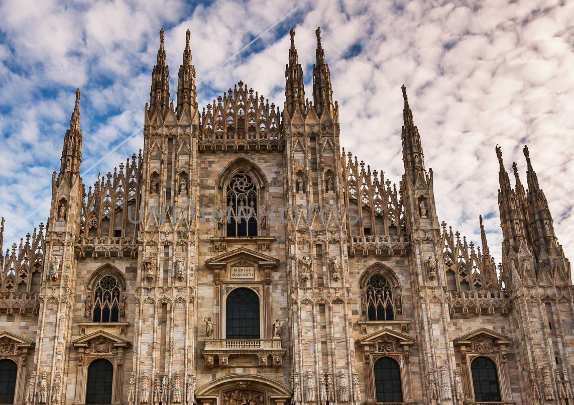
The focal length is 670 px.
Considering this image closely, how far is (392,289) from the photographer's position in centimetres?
3337

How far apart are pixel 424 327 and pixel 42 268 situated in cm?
1864

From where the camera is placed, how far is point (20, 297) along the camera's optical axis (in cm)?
3209

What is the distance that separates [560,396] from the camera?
99.6 ft

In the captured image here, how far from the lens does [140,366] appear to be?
29.8 meters

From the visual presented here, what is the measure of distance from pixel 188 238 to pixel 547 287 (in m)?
17.2

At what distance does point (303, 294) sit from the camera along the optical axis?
3166 cm

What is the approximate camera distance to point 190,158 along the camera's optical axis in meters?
34.6

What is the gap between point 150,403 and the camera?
29037 millimetres

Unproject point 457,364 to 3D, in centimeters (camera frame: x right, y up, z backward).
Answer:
(796, -760, -3199)

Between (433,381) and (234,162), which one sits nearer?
(433,381)

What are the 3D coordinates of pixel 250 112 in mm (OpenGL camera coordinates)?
(-2050, 4979, -37303)

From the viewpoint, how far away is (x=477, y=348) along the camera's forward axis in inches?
1269

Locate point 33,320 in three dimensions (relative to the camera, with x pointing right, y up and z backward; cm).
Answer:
(-1219, -569, -3148)

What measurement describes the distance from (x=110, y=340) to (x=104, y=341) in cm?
34

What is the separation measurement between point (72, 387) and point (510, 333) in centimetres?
2071

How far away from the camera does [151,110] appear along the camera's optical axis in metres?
35.9

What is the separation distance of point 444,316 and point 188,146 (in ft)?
50.1

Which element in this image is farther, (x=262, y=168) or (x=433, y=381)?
(x=262, y=168)

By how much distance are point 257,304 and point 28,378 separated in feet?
36.9
